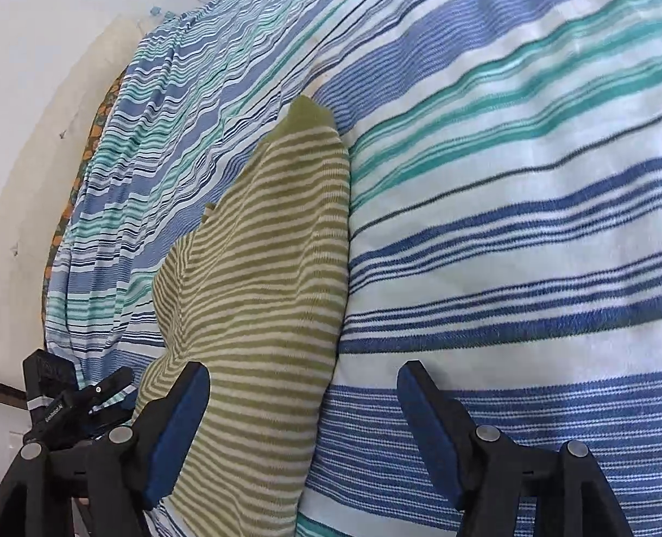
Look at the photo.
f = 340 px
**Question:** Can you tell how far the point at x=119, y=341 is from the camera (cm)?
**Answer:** 48.3 cm

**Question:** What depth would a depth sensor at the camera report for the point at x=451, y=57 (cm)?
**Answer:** 14.1 cm

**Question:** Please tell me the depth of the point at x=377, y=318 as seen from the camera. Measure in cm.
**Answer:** 13.8 cm

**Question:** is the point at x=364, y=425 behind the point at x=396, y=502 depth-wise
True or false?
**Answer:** true

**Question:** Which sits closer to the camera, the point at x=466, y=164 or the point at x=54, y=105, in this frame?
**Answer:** the point at x=466, y=164

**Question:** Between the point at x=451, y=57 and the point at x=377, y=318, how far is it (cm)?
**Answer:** 13.8 cm

